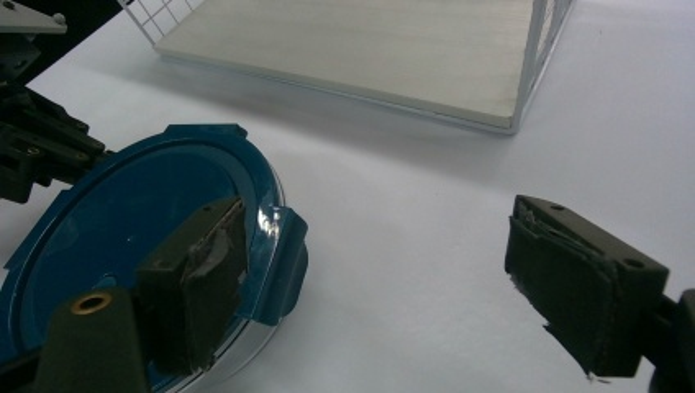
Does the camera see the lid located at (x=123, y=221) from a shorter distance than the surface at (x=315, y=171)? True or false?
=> true
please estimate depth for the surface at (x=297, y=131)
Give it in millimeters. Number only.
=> 285
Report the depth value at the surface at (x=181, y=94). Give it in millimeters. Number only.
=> 357
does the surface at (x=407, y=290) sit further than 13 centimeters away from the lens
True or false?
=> true
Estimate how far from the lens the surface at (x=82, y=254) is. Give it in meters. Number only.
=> 0.184
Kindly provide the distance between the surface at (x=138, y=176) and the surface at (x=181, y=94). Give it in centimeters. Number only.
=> 19.1
